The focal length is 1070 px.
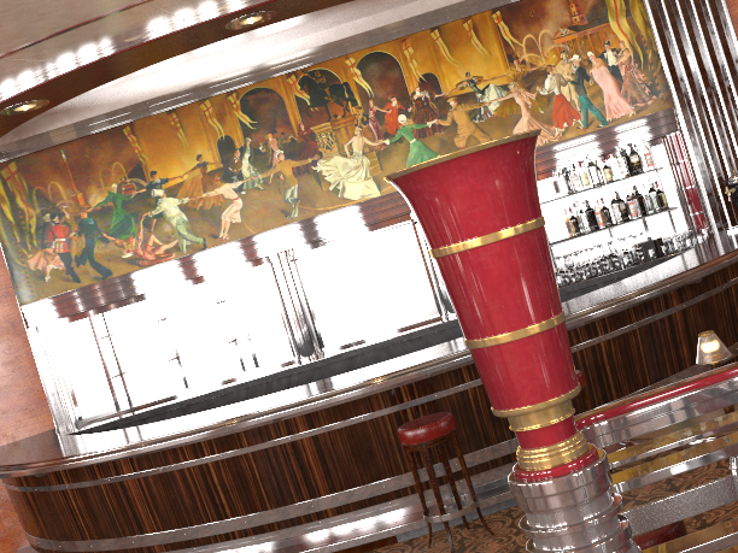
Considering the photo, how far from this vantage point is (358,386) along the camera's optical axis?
668 centimetres

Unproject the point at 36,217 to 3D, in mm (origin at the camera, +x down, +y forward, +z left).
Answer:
(-550, 9966, 3078)

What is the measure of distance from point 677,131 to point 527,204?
7556 millimetres

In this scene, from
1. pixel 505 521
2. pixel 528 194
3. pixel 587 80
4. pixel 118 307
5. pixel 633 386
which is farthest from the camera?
pixel 118 307

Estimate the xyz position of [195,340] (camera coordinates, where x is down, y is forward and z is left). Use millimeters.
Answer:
(599, 10134, 1627)

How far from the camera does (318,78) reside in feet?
31.8

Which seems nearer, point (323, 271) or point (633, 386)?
point (633, 386)

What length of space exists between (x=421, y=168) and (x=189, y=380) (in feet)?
26.5

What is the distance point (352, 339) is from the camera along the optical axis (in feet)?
32.9

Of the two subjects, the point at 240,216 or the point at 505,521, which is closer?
the point at 505,521

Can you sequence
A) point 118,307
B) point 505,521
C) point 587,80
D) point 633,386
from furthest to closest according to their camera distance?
point 118,307, point 587,80, point 633,386, point 505,521

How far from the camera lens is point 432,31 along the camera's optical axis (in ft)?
31.5

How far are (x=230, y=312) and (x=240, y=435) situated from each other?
10.5ft

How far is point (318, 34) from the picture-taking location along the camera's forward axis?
9.61 metres

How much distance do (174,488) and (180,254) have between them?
10.2 feet

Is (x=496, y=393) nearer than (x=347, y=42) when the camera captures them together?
Yes

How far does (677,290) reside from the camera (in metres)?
7.42

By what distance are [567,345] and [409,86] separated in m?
7.40

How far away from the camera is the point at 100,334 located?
33.5 feet

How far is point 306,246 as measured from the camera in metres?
9.99

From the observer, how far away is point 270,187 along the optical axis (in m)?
9.79

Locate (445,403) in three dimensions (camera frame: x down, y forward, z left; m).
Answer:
(0.81, 6.87, -0.49)

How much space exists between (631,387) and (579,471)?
16.2 ft
